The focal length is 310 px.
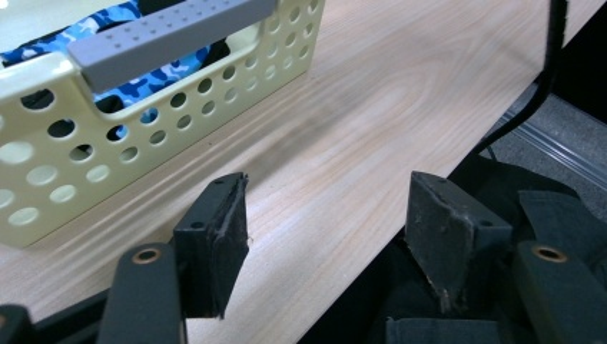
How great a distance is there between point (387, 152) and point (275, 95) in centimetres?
8.1

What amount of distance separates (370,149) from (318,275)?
8.4 cm

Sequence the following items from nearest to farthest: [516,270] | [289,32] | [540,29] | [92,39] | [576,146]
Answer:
[516,270] → [92,39] → [289,32] → [540,29] → [576,146]

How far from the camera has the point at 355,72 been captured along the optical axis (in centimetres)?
22.9

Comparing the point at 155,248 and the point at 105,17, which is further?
the point at 105,17

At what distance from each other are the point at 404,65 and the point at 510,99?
0.085 metres

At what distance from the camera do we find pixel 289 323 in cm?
13.3

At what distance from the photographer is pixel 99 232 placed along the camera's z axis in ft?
0.464

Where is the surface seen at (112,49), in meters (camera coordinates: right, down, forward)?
(-0.057, -0.037, 0.092)

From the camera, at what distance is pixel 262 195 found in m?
0.164

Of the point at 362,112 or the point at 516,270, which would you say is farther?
the point at 362,112

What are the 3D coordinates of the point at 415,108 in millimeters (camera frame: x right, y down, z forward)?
(78, -45, 217)

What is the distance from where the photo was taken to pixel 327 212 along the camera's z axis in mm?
163

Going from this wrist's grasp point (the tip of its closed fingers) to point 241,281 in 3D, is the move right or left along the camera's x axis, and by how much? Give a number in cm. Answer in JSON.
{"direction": "left", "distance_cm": 3.8}

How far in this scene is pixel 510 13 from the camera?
0.314 metres

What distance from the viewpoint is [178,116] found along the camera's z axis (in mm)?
149

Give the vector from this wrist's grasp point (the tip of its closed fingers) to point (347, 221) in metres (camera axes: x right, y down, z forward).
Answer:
(0.013, 0.018, 0.049)

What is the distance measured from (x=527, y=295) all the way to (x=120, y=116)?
0.139m

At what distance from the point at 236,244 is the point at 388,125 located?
0.146 metres

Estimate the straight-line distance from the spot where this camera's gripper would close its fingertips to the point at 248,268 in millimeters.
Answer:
58

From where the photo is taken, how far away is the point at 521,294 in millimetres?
58

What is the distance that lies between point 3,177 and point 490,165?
355mm

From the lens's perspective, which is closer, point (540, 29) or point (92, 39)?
point (92, 39)

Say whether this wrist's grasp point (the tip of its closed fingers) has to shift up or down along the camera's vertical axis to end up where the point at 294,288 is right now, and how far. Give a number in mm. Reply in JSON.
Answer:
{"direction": "down", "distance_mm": 45}

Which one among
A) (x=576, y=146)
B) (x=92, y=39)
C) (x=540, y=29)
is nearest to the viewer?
(x=92, y=39)

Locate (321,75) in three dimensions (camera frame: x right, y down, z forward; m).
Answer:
(0.013, -0.069, 0.222)

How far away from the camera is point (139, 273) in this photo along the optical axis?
2.43 inches
